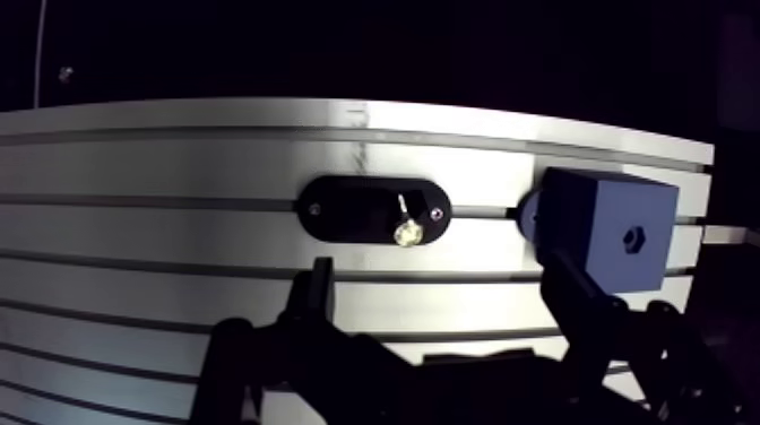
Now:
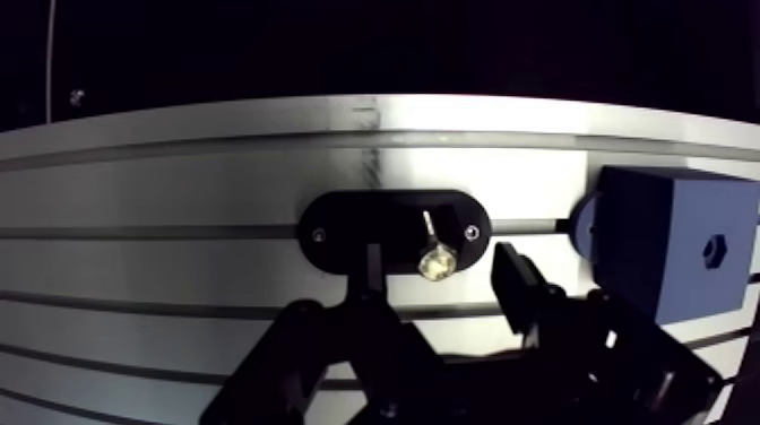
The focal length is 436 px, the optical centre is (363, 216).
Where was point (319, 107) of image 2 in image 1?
[319, 108]
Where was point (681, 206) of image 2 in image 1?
[604, 201]
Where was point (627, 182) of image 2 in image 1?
[564, 181]
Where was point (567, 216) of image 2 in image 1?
[515, 205]
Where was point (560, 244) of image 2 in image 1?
[509, 228]
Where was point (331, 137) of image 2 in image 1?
[327, 131]
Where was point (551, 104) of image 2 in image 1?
[507, 115]
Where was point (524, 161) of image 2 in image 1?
[482, 159]
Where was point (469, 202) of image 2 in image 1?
[436, 190]
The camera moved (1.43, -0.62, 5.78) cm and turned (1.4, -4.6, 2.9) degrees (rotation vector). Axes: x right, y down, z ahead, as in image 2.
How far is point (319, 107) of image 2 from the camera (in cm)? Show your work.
Same point in image 1: (319, 108)
Lens distortion: small
Without the rotation = (319, 108) rotated by (-1.4, 4.6, -2.9) degrees = (349, 121)
Disparity in x = 349 − 319 = 30 px
Pixels from centre = 349 − 363 = -14 px
Depth = (focal length × move right − pixels from centre × move ahead) / disparity = (436 × 1.43 − (-14) × 5.78) / 30 = (623.48 − (-80.92)) / 30 = 704.4 / 30 = 23.5 cm
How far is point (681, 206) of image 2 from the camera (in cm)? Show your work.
Same point in image 1: (604, 201)
Lens distortion: too large to triangulate
Estimated depth ≈ 16.5 cm
